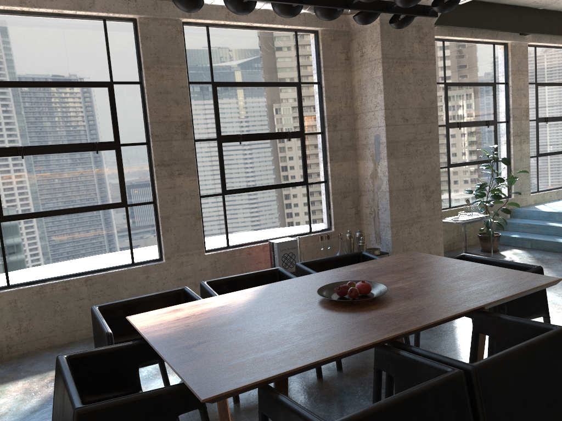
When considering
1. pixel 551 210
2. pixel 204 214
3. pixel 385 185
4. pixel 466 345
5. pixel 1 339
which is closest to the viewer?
pixel 466 345

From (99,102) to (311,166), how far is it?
2.61 m

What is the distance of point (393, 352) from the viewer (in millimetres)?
2308

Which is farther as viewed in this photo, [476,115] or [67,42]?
[476,115]

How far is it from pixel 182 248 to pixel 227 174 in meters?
0.99

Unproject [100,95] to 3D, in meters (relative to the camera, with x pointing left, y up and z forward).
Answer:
(1.80, 1.15, 4.85)

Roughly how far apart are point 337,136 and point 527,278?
139 inches

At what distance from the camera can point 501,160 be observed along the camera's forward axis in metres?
6.96

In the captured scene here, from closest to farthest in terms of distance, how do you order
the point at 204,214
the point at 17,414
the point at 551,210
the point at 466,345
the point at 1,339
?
the point at 17,414 < the point at 466,345 < the point at 1,339 < the point at 204,214 < the point at 551,210

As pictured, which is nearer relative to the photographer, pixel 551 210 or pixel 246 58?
pixel 246 58

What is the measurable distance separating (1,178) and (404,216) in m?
4.46

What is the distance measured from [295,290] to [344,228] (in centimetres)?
325

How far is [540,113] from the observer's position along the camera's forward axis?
8484mm

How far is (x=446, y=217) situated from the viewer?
7352 mm

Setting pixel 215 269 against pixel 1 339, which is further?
pixel 215 269

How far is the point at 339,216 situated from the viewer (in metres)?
6.34

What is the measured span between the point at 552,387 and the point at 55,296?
13.8 feet

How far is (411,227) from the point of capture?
6211 mm

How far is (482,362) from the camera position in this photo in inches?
80.6

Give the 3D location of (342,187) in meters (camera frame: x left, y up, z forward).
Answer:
(-0.80, 0.30, 6.33)

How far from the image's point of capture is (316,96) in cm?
613

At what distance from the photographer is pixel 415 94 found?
6.11 meters

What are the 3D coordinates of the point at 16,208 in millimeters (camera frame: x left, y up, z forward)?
(2468, 23, 4545)
